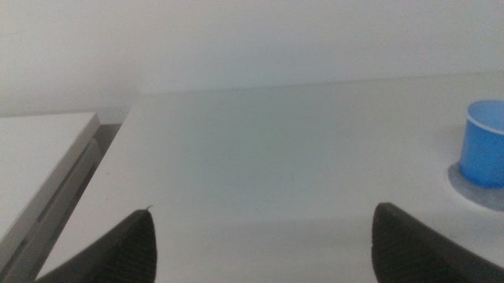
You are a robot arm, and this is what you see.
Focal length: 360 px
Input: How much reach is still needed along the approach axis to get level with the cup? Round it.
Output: ~9 inches
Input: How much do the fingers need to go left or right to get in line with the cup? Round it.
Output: right by 9 inches
